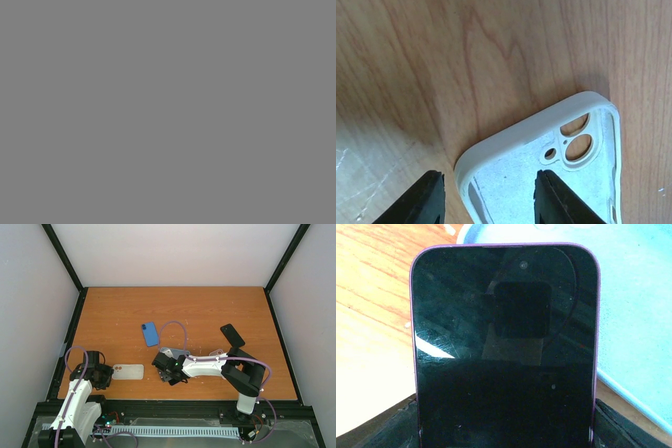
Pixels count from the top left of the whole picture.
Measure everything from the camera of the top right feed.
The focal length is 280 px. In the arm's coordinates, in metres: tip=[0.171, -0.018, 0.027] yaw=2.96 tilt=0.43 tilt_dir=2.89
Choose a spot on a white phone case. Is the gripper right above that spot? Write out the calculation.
White phone case: pixel (511, 191)
Spot straight below the gripper: (475, 162)
Error right in the picture ~ 0.020 m
Error up in the picture ~ -0.031 m
Picture right, in the arm's axes = (cos(yaw), sin(yaw)) = (cos(2.96), sin(2.96)) = (-0.984, 0.181)
Picture up, in the arm's axes = (-sin(yaw), cos(yaw)) = (-0.181, -0.984)
Move = error right * picture right + error up * picture up = 0.020 * (-0.984, 0.181) + (-0.031) * (-0.181, -0.984) = (-0.014, 0.034) m
Goal = tip + move = (0.171, -0.018) + (-0.014, 0.034) = (0.157, 0.016) m
Distance to move = sqrt((-0.014)**2 + 0.034**2) = 0.037 m
Lined up (within 0.02 m)? 0.037 >= 0.02, so no
